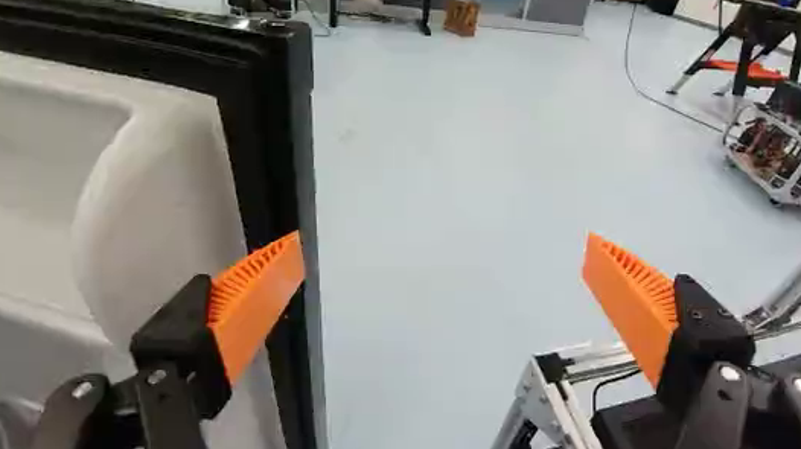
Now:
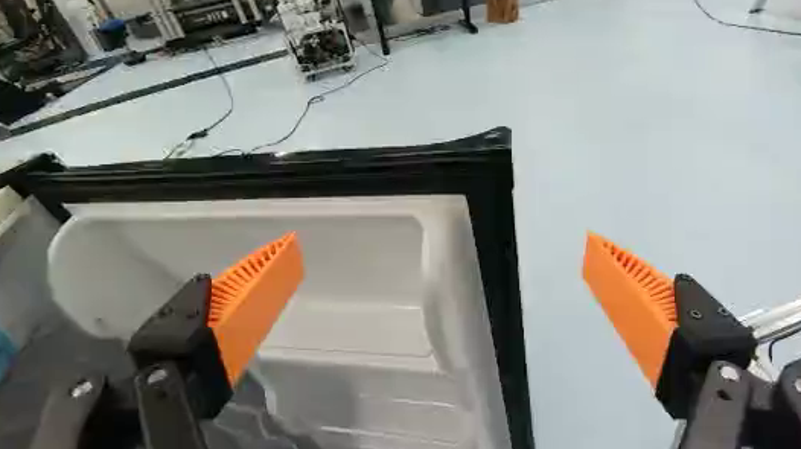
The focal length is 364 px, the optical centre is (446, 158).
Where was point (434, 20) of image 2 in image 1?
[392, 10]
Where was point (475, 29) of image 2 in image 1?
[429, 32]
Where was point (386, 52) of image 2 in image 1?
[332, 25]
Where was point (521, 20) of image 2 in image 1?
[475, 38]
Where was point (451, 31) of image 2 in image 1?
[405, 26]
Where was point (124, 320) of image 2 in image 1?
out of view
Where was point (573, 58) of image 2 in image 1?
[510, 86]
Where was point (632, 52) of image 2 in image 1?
[563, 96]
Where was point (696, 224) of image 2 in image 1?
[573, 263]
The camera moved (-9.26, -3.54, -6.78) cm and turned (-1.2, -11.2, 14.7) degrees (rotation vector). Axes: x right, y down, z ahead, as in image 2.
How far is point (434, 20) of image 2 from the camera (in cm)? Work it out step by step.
Match in image 1: (392, 10)
Lens distortion: small
Corrected for the turn = (392, 10) rotated by (1.2, 11.2, -14.7) degrees = (426, 13)
Shift in x = 426 − 434 = -8 px, too small to triangulate
Depth ≈ 402.9 cm
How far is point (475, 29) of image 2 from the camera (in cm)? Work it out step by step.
Match in image 1: (429, 32)
Lens distortion: small
Corrected for the turn = (429, 32) rotated by (1.2, 11.2, -14.7) degrees = (467, 23)
Shift in x = 467 − 475 = -8 px, too small to triangulate
Depth ≈ 369.9 cm
